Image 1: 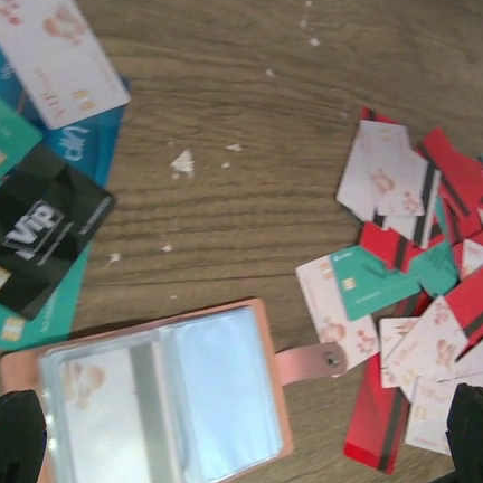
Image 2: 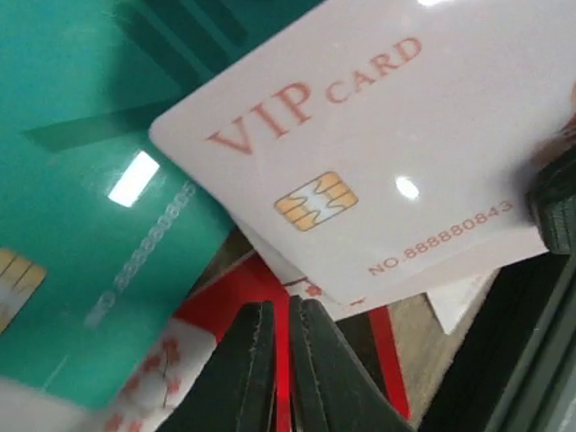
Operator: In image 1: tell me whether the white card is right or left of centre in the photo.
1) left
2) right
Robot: 2
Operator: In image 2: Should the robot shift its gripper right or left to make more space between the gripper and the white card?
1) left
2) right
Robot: 1
